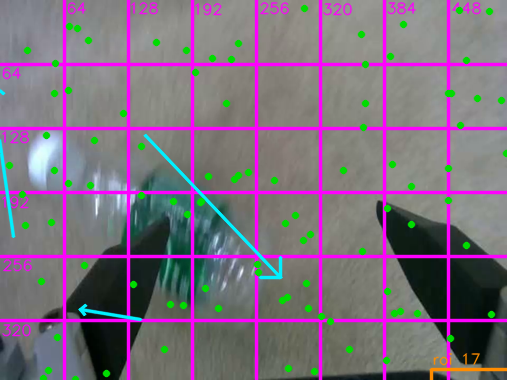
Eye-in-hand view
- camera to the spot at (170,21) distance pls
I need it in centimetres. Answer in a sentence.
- The depth of the spot at (170,21) is 25.5 cm.
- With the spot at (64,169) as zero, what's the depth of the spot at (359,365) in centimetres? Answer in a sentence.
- The spot at (359,365) is more remote from the camera than the spot at (64,169) by 3.1 cm.
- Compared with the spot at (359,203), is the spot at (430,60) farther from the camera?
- yep
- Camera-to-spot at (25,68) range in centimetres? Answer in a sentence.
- Relative to the camera, the spot at (25,68) sits at a depth of 22.9 cm.
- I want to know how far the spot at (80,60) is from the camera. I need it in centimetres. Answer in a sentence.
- Measured from the camera, the spot at (80,60) is 23.7 cm away.
